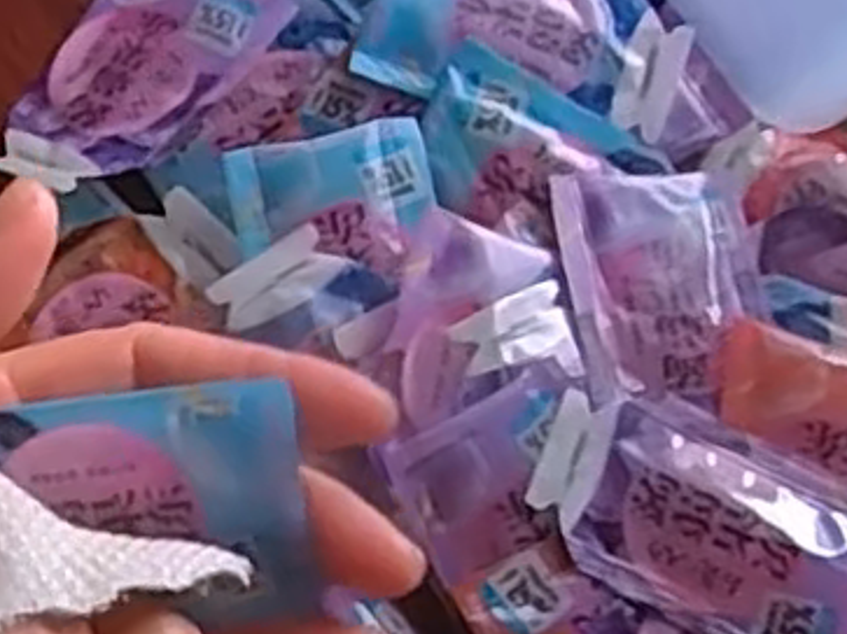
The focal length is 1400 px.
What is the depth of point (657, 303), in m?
0.325
